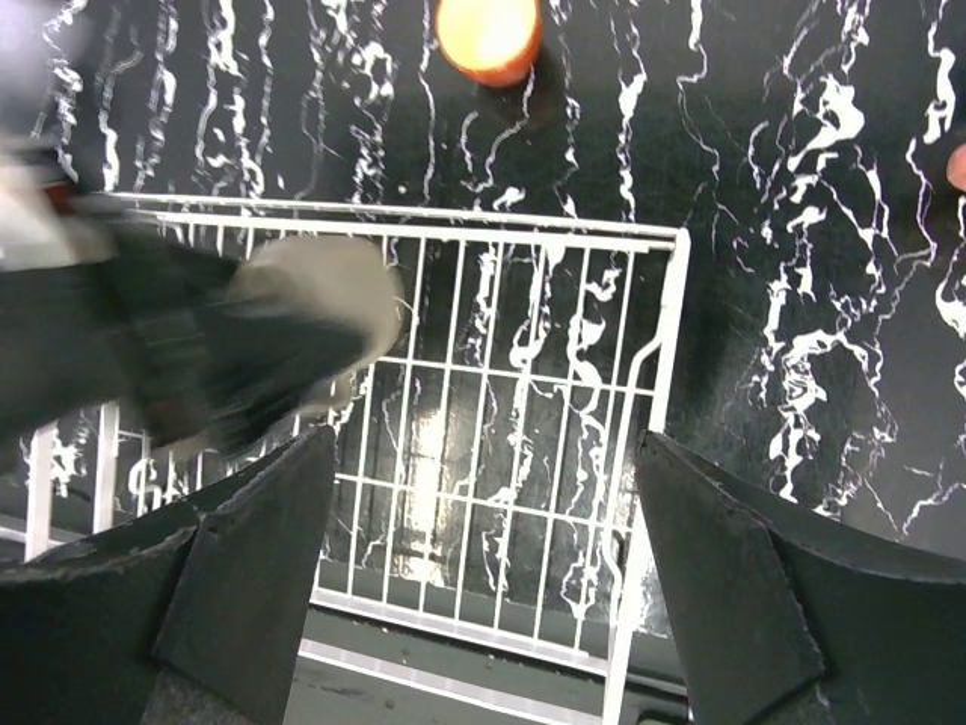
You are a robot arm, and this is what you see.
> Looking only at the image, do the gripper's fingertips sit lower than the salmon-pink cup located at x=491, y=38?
yes
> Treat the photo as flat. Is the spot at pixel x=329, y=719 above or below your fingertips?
below
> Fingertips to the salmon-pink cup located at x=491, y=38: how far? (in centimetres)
29.6 cm
